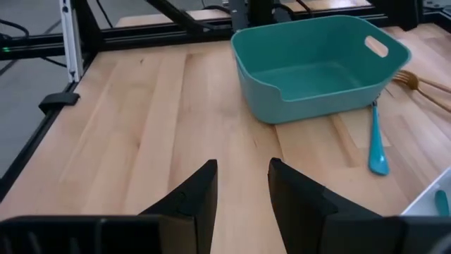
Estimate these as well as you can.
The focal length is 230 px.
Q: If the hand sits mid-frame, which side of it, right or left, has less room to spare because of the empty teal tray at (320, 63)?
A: Right.
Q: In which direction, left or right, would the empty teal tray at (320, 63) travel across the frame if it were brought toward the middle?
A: Left.
